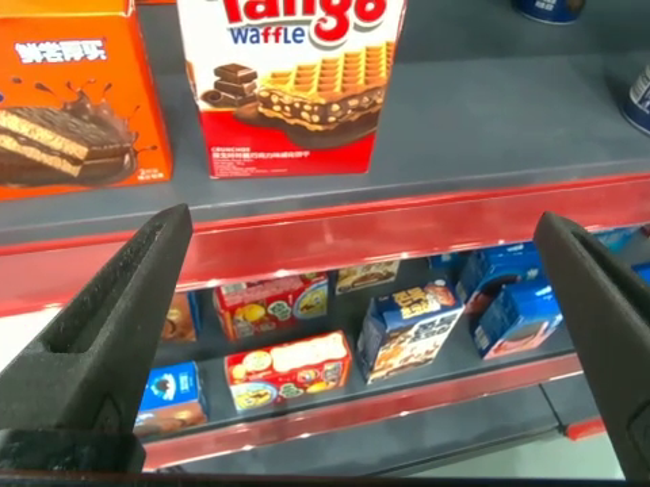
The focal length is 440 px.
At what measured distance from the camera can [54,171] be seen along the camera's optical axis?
227mm

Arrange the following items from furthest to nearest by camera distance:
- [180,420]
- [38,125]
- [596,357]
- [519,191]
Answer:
1. [180,420]
2. [519,191]
3. [38,125]
4. [596,357]

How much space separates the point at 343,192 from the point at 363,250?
3.9 centimetres

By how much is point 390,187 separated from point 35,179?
0.629ft

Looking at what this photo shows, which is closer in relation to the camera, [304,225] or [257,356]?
[304,225]

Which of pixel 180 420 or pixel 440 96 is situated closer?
pixel 440 96

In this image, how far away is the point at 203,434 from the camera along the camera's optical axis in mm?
525

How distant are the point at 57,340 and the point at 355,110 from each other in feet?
0.61

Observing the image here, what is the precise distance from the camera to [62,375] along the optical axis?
0.07 m

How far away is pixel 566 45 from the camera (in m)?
0.41

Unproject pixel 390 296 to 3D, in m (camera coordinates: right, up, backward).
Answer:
(0.074, -0.060, -0.497)

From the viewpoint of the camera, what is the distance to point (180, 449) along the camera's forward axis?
0.53m

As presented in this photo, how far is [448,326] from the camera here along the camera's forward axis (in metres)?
0.53

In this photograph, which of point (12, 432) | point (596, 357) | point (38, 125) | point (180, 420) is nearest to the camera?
point (12, 432)

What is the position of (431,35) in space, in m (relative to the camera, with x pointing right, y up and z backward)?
(0.094, 0.183, -0.391)

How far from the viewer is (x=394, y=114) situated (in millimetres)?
314

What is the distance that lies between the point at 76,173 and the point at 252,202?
0.301 feet

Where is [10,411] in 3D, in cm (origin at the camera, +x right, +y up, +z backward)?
(-4.9, -2.6, -6.8)

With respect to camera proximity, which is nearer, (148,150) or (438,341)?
(148,150)

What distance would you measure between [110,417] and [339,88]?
18.2 cm

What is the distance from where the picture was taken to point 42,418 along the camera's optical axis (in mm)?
68

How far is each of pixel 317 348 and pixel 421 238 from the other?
281 mm

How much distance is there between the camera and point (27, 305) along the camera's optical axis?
0.781ft
